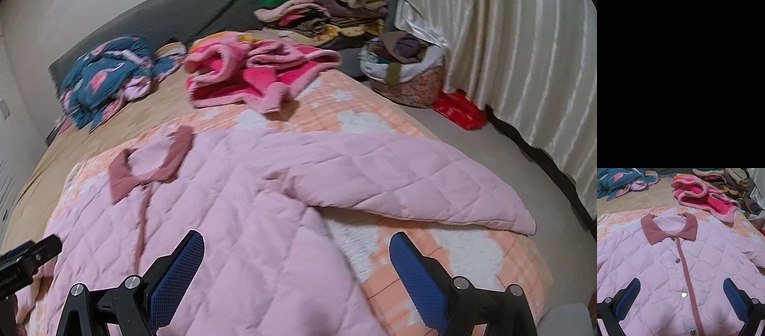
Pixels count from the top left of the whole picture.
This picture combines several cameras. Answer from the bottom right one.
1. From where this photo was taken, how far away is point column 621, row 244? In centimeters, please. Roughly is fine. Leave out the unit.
31
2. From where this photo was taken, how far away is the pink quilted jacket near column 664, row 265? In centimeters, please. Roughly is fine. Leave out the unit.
28
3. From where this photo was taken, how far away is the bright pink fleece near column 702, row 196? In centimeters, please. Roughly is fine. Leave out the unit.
54
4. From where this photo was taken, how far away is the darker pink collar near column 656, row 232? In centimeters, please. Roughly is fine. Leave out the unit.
35
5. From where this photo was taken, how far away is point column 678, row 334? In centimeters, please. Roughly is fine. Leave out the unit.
16
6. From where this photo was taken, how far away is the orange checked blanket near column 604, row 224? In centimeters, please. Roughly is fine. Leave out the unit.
42
